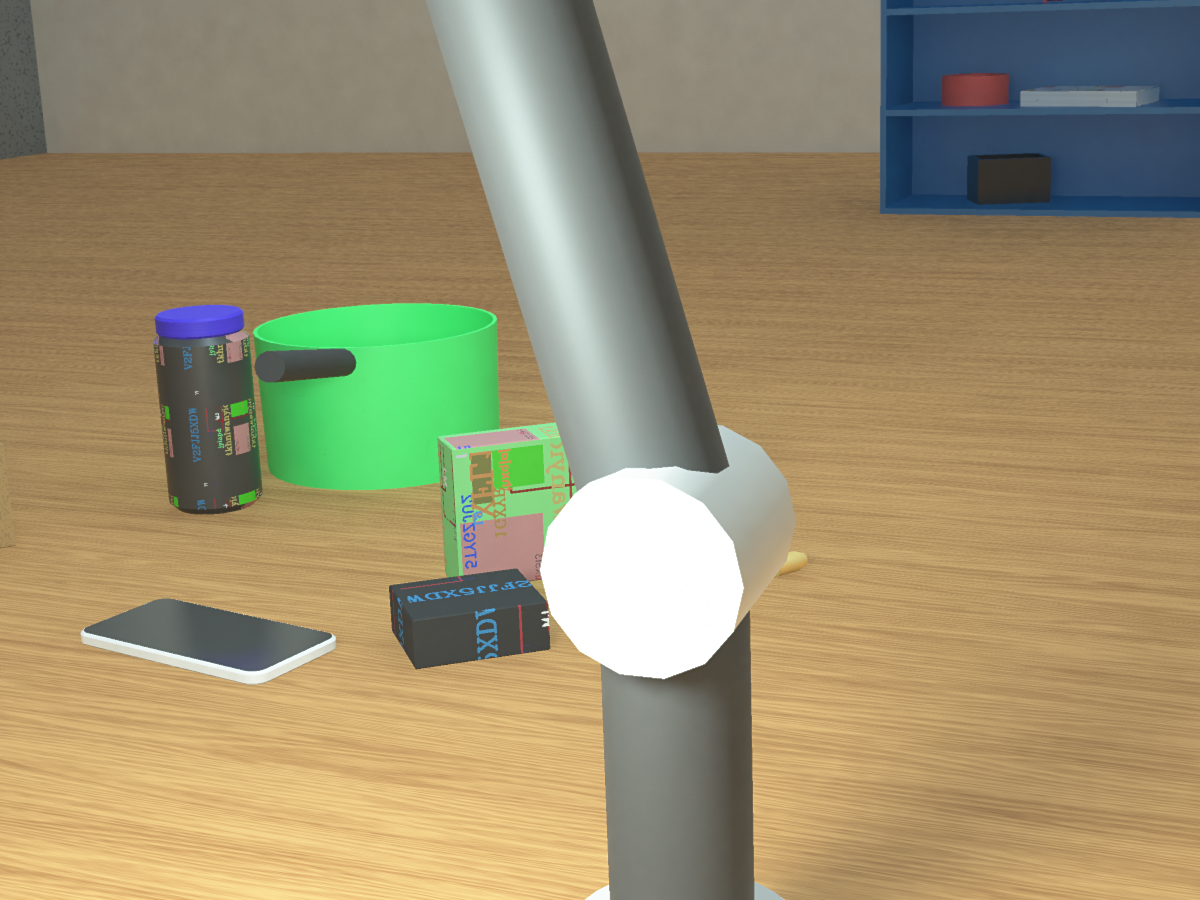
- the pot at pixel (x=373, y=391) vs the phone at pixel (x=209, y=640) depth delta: 32.2 centimeters.
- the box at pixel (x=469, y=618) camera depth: 102.1 centimeters.
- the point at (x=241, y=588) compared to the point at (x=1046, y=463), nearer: The point at (x=241, y=588).
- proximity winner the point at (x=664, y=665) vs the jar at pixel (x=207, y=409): The point at (x=664, y=665).
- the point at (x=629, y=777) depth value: 62.5 centimeters.
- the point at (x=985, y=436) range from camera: 149.2 centimeters.
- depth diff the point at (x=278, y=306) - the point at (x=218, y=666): 125.3 centimeters.
